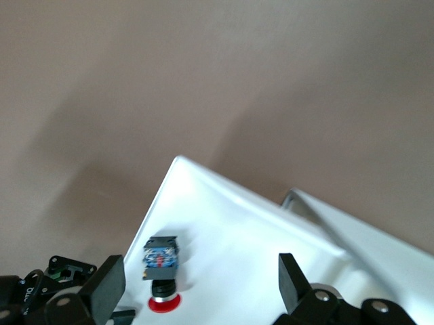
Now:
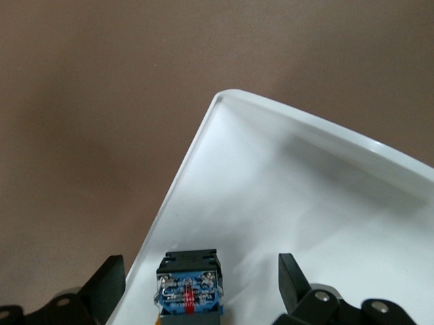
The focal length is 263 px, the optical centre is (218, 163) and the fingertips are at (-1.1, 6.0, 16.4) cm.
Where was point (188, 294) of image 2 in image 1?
[159, 258]
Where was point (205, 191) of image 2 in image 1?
[172, 205]
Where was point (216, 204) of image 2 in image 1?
[179, 212]
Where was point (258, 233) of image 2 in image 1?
[199, 229]
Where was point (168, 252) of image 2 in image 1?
[151, 236]
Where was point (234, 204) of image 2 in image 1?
[187, 213]
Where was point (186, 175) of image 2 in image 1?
[160, 199]
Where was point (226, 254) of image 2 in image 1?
[181, 238]
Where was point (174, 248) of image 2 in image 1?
[154, 235]
